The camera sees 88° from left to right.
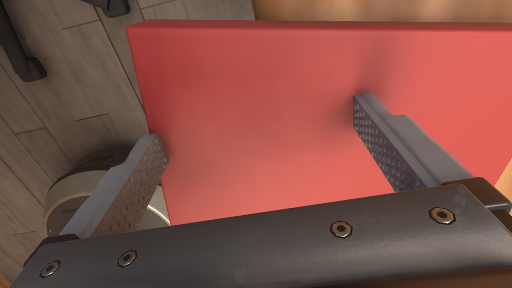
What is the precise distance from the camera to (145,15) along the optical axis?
31.43 inches

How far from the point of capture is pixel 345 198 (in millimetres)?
179

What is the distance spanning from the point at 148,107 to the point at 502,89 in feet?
0.62

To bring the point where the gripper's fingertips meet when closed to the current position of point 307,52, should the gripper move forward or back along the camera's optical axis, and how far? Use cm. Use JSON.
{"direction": "back", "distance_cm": 2.2}

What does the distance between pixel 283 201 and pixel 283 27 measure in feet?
0.36

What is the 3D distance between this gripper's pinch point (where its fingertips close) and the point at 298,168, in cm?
3.9

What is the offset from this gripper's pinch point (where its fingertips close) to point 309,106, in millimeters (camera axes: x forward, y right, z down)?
(-8, 30, -12)

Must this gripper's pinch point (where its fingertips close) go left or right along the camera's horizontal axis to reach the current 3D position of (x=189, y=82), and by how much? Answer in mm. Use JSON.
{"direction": "left", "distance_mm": 34}

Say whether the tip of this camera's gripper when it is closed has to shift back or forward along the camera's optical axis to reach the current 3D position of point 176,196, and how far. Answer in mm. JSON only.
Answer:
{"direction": "forward", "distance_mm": 27}

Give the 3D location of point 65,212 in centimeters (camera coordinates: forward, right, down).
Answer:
(86.7, -62.4, 22.4)

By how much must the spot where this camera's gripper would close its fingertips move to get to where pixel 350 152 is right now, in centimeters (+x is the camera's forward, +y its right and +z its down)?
(0.8, 5.8, 1.3)

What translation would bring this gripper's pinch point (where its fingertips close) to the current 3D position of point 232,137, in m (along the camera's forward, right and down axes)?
(0.003, -0.013, 0.004)

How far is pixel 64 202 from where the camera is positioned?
84.6cm

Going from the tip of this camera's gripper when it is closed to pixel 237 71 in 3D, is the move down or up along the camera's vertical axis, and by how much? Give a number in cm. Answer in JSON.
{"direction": "up", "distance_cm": 2.9}

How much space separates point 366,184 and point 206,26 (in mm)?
135

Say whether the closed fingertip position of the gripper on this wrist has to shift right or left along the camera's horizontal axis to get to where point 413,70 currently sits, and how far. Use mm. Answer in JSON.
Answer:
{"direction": "right", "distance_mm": 81}

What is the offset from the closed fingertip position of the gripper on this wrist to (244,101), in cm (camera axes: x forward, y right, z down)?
(-0.9, -0.5, -1.5)

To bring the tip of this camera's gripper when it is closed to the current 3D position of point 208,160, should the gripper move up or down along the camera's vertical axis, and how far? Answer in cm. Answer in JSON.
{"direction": "down", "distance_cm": 1.8}

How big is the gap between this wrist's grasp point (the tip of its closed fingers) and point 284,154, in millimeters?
25

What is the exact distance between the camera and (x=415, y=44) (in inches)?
5.03
